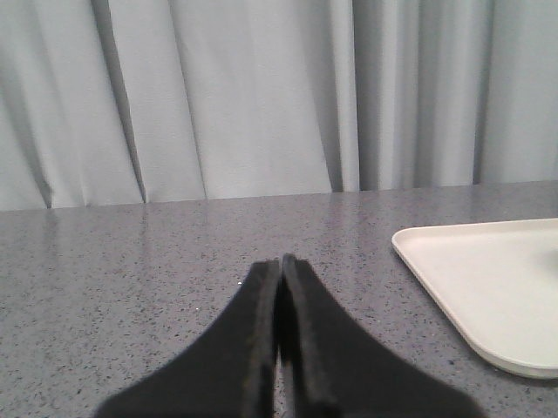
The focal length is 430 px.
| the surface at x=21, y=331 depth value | 32.1 cm |
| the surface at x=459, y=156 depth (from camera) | 64.3 cm |
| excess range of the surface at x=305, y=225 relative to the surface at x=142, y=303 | 15.6 cm |
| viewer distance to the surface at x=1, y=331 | 32.2 cm |
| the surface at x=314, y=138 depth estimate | 62.3 cm |
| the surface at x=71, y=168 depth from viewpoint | 61.6 cm |
